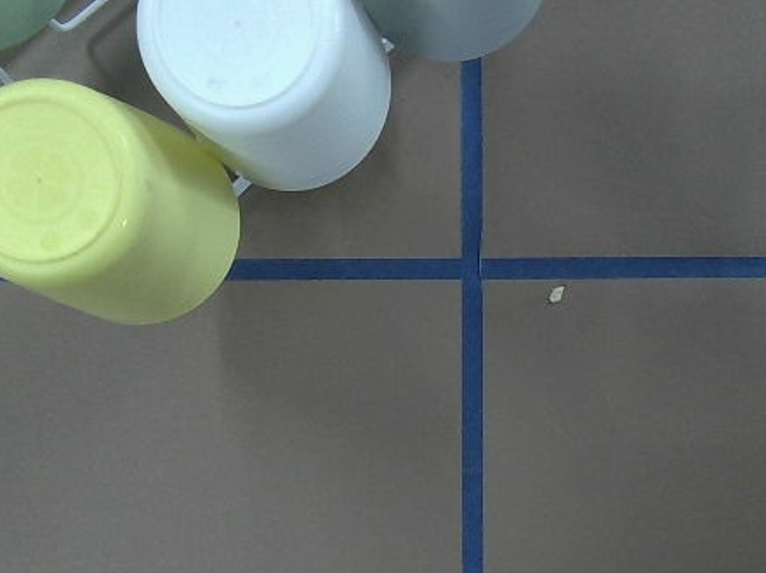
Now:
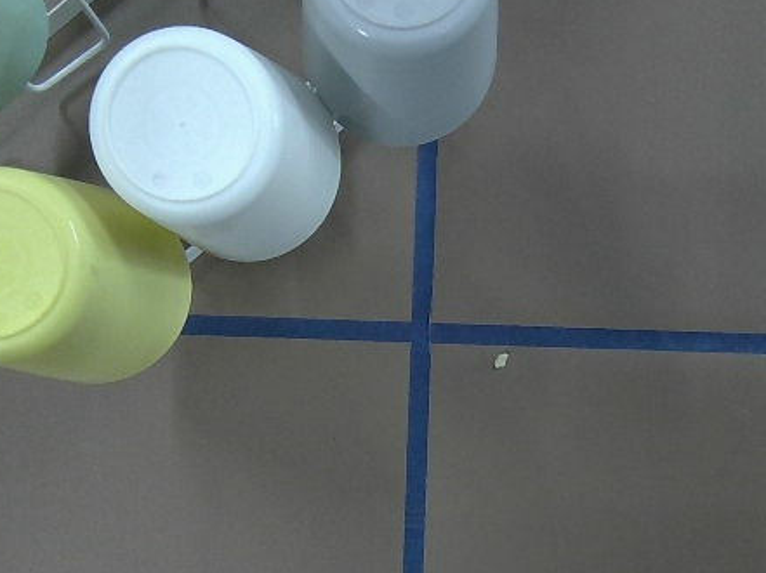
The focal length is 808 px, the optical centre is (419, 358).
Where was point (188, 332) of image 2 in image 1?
[231, 277]
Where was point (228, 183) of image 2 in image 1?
[288, 85]
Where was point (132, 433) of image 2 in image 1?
[177, 384]
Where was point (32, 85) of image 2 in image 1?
[58, 24]
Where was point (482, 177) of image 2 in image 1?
[529, 103]
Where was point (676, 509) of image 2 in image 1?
[744, 442]
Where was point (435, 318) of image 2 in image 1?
[486, 253]
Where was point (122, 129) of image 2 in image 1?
[173, 31]
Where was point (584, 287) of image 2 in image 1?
[641, 214]
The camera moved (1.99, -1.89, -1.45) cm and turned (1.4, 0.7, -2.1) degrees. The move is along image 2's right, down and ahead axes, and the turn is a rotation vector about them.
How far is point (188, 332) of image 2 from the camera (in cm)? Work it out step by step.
In image 1: (231, 277)
Lens distortion: small
Without the rotation = (231, 277) rotated by (-1.4, -0.7, 2.1) degrees = (224, 290)
Shift in y = 290 - 332 = -42 px
Pixels from centre = 290 - 358 = -68 px
Depth = (focal length * move down - pixels from centre * move ahead) / shift = (808 * (-1.89) - (-68) * (-1.45)) / (-42) = (-1527.12 - 98.6) / (-42) = -1625.72 / (-42) = 38.7 cm
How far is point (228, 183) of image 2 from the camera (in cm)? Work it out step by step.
In image 1: (288, 85)
Lens distortion: small
Without the rotation = (288, 85) rotated by (-1.4, -0.7, 2.1) degrees = (289, 102)
Shift in y = 102 - 183 = -81 px
Pixels from centre = 102 - 358 = -256 px
Depth = (focal length * move down - pixels from centre * move ahead) / shift = (808 * (-1.89) - (-256) * (-1.45)) / (-81) = (-1527.12 - 371.2) / (-81) = -1898.32 / (-81) = 23.4 cm
